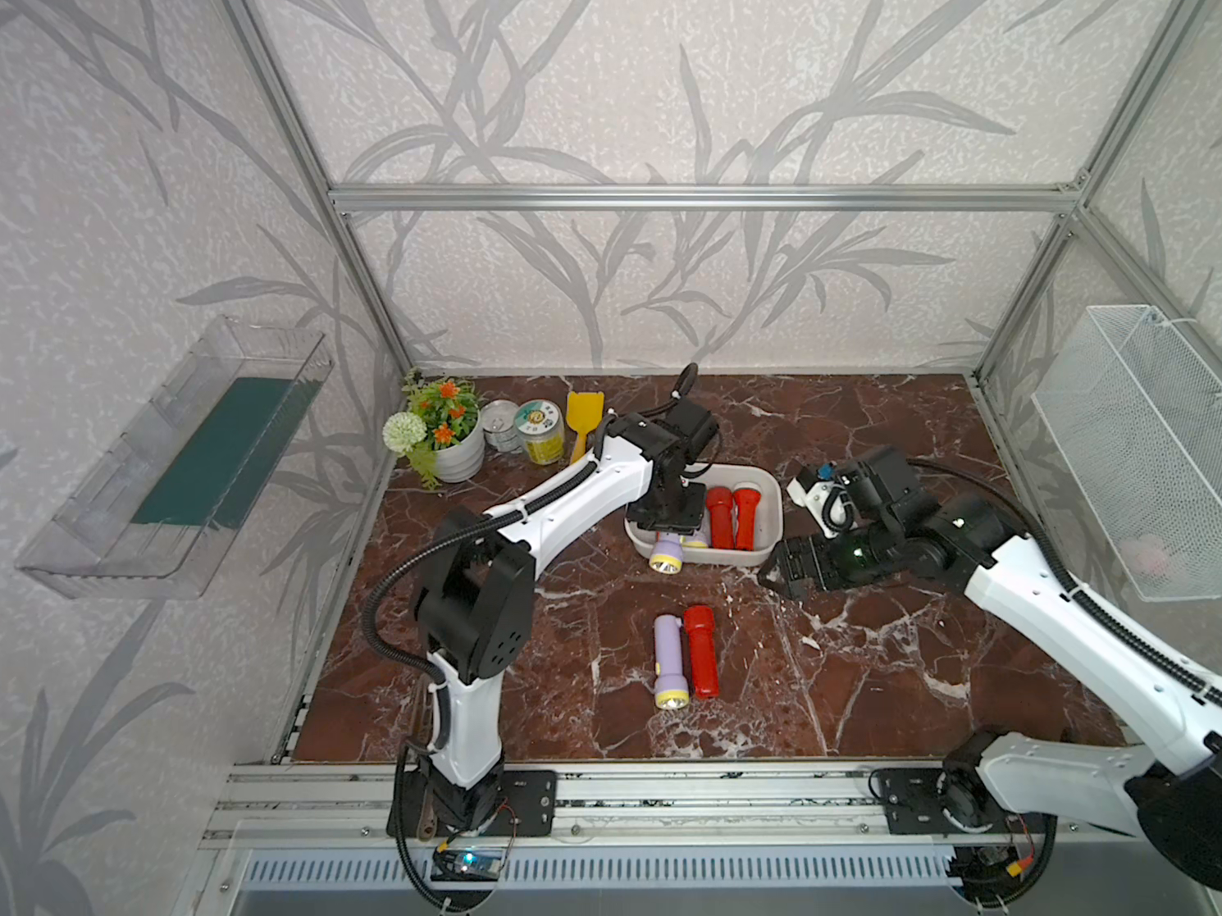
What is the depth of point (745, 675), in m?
0.858
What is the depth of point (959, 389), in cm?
121.5
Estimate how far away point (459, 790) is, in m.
0.628
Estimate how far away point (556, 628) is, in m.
0.901
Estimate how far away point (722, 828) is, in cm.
74.4
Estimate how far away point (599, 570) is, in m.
0.959
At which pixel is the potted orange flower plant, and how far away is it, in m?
(440, 431), 0.969 m
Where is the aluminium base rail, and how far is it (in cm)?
(330, 805), 76.5 cm
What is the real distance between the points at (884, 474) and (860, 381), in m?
0.677
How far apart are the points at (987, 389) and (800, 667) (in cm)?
76.1
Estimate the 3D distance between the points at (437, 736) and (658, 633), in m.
0.342
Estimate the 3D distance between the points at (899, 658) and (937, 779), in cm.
15.7
